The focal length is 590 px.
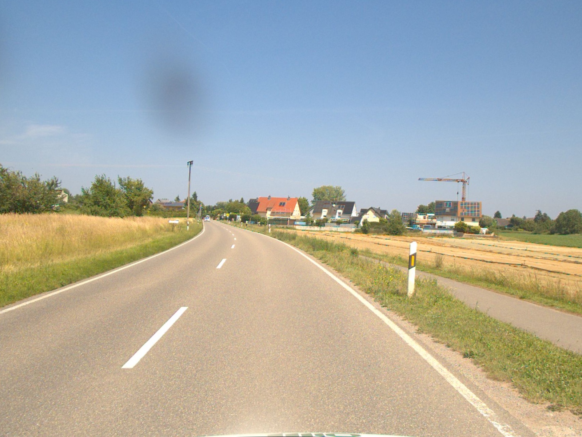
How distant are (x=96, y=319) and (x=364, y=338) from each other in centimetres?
416

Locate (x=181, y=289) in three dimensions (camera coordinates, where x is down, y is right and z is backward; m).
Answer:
(1.47, -2.37, -12.69)

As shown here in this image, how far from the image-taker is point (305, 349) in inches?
275

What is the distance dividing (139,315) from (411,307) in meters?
4.47

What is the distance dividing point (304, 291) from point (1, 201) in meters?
44.4

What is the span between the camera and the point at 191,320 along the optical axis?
882cm

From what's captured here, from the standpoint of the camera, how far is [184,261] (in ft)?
67.9

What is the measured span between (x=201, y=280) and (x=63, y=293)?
138 inches

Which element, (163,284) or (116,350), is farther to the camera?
(163,284)

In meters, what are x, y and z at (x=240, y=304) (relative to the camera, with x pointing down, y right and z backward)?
(1.48, -0.90, -10.57)

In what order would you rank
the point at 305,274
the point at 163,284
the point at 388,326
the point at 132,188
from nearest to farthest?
the point at 388,326 < the point at 163,284 < the point at 305,274 < the point at 132,188

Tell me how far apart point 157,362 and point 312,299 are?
17.3 ft

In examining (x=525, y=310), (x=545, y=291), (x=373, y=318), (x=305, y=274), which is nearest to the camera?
(x=373, y=318)

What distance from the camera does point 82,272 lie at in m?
15.1

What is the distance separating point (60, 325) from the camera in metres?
8.62

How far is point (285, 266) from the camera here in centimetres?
1892

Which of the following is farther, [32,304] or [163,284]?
[163,284]

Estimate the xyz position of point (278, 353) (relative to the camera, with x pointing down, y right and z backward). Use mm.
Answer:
(1501, -142, -6894)

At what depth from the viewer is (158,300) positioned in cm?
1104

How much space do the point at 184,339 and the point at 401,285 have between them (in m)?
6.20

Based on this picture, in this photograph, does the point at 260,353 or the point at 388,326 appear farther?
the point at 388,326

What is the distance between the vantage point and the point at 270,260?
21.7 m

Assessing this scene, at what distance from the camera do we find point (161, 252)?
87.6 ft
